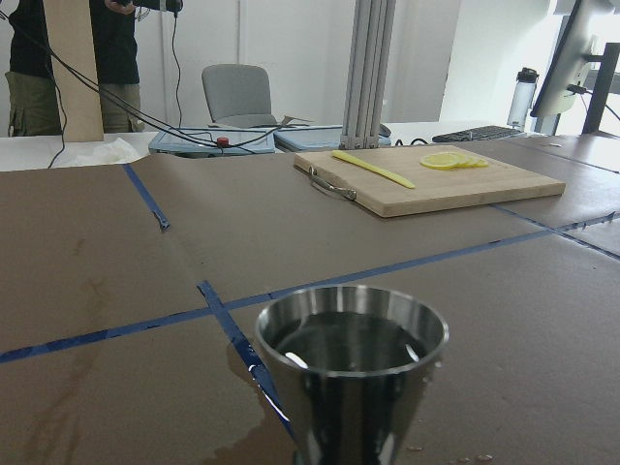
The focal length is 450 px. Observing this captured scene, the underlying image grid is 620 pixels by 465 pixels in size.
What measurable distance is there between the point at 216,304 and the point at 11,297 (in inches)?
5.79

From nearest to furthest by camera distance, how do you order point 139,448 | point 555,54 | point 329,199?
point 139,448 → point 329,199 → point 555,54

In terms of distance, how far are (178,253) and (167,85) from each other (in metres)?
2.27

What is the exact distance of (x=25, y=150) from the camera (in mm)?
1035

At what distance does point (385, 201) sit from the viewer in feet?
1.69

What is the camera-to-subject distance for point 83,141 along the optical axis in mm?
1140

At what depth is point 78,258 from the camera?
0.39 m

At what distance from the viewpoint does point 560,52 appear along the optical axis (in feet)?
3.57

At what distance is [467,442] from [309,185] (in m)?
0.43

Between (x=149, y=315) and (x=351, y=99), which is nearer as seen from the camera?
(x=149, y=315)

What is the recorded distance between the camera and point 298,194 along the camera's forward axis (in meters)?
0.58

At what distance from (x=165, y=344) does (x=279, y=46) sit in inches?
104.45

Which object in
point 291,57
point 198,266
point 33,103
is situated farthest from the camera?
point 291,57

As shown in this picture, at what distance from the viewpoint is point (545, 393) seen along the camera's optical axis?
0.893 feet

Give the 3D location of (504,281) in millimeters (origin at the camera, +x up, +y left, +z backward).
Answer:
(-41, -173, -402)

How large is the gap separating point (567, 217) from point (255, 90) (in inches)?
78.26

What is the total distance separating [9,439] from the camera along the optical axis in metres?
0.22

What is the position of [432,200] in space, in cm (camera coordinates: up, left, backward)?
(4.2, -14.7, -54.2)

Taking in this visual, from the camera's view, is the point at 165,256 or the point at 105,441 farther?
the point at 165,256

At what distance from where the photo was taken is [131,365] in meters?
0.27

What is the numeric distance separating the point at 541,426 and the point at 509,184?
44.1 centimetres

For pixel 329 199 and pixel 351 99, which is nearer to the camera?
pixel 329 199

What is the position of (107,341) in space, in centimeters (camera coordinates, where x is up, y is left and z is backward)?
(-6.8, 13.0, -28.9)
